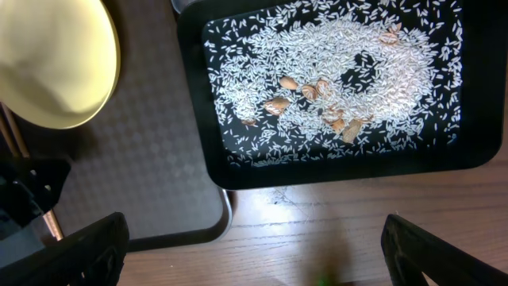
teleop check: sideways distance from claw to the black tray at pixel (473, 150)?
Right 218 mm.
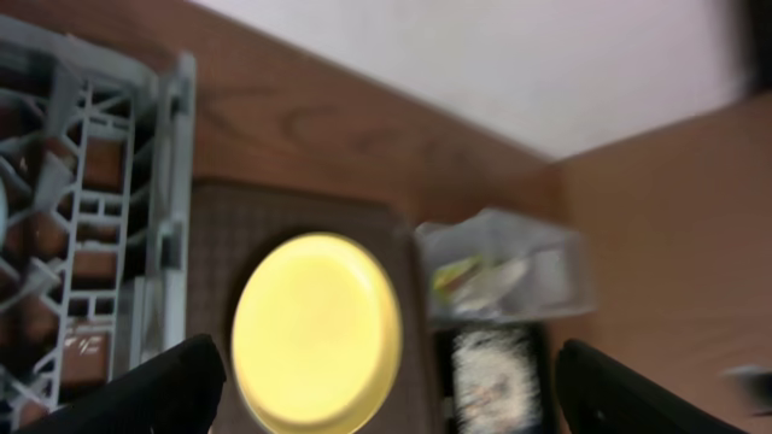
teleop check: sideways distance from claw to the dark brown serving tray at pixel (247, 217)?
Left 130 mm.
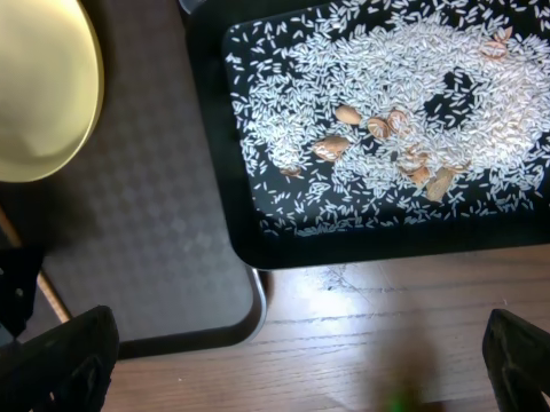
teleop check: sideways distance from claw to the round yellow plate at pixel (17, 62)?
Left 228 mm.
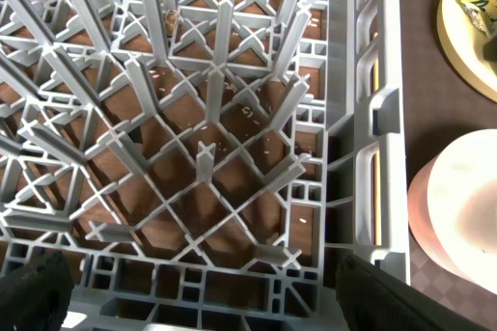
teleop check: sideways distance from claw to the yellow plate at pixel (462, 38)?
Right 247 mm.
